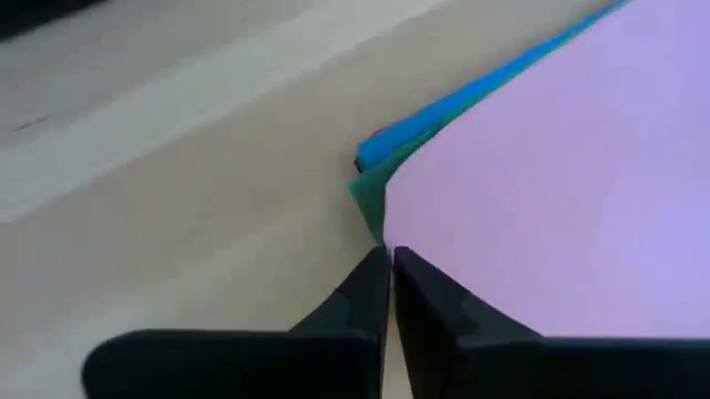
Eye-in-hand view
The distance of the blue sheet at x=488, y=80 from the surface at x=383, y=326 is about 0.115 metres.
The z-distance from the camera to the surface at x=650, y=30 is 0.154 metres.
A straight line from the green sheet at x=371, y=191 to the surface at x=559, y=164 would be 0.077 metres long.
